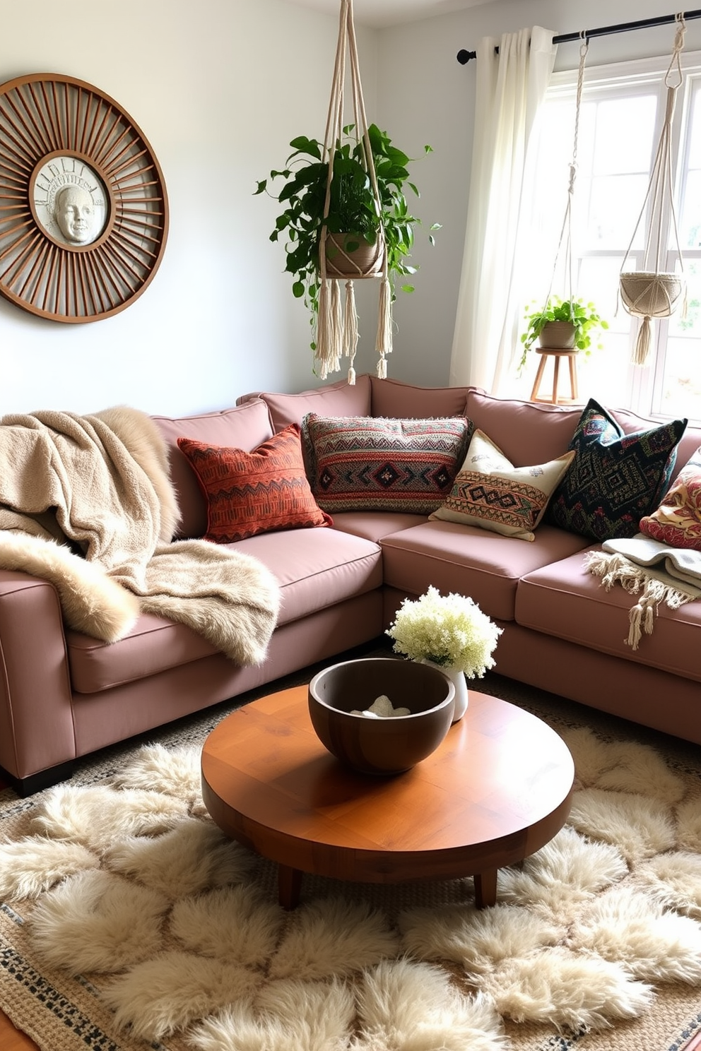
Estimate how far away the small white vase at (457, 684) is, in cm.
216.2
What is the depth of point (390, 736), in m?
1.89
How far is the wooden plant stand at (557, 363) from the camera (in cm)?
379.1
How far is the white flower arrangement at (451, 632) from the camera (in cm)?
214.3
